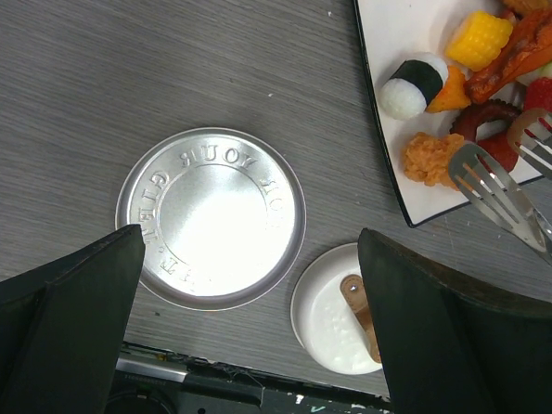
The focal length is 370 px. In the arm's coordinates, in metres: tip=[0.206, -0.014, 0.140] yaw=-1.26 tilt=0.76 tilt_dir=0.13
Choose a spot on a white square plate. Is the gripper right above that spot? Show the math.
White square plate: at (404, 15)
Where the gripper would land: (223, 192)
Gap right in the picture ≈ 0.129 m
Gap up in the picture ≈ 0.130 m
Picture right, in the arm's axes = (cos(yaw), sin(yaw)) = (cos(-1.26), sin(-1.26)) = (0.306, -0.952)
Picture up, in the arm's axes = (-sin(yaw), cos(yaw)) = (0.952, 0.306)
Move = gap right × picture right + gap up × picture up = 0.129 × (0.306, -0.952) + 0.130 × (0.952, 0.306) = (0.163, -0.083) m
New position = tip + move = (0.206, -0.014) + (0.163, -0.083) = (0.369, -0.097) m
Length of the move = √(0.163² + (-0.083)²) = 0.183 m
Lined up (within 0.02 m)? 0.183 ≥ 0.02, so no
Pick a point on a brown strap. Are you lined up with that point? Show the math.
Brown strap: at (354, 290)
Where the gripper would land: (223, 192)
Gap right in the picture ≈ 0.098 m
Gap up in the picture ≈ -0.072 m
Picture right, in the arm's axes = (cos(yaw), sin(yaw)) = (cos(-1.26), sin(-1.26)) = (0.306, -0.952)
Picture up, in the arm's axes = (-sin(yaw), cos(yaw)) = (0.952, 0.306)
Move = gap right × picture right + gap up × picture up = 0.098 × (0.306, -0.952) + (-0.072) × (0.952, 0.306) = (-0.039, -0.115) m
New position = tip + move = (0.206, -0.014) + (-0.039, -0.115) = (0.167, -0.129) m
Length of the move = √((-0.039)² + (-0.115)²) = 0.121 m
Lined up (within 0.02 m)? 0.121 ≥ 0.02, so no
